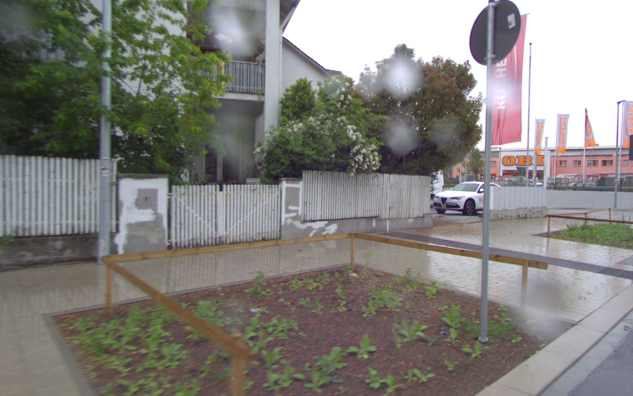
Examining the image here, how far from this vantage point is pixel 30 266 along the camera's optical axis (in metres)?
6.24

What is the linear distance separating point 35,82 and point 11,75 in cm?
230

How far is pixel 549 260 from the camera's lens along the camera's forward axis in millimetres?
7845

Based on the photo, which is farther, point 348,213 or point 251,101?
point 251,101

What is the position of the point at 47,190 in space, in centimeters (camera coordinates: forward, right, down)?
(656, -423, -12)

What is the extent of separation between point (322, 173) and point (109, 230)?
193 inches

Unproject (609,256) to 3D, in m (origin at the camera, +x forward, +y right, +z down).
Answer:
(8.58, 6.38, 1.23)

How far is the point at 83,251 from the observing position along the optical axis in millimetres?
6755

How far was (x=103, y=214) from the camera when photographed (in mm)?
6607

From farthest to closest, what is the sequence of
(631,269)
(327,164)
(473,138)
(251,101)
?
(251,101) → (473,138) → (327,164) → (631,269)

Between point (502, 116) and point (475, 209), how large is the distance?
4505 mm

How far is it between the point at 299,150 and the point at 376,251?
2886 millimetres

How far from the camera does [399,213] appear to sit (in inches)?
479

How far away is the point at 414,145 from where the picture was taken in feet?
43.2

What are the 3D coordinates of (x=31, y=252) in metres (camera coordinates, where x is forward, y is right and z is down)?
(6.43, -4.36, 0.80)

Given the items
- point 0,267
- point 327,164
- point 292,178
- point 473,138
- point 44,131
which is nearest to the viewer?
point 0,267

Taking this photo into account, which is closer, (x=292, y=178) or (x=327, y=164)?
(x=292, y=178)

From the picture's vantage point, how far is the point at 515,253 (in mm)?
8638

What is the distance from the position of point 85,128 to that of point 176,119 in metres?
1.65

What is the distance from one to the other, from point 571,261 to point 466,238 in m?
2.84

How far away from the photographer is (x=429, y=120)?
11791 millimetres

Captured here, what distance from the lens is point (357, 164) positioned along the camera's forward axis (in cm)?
1006

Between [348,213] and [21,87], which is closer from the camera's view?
[21,87]
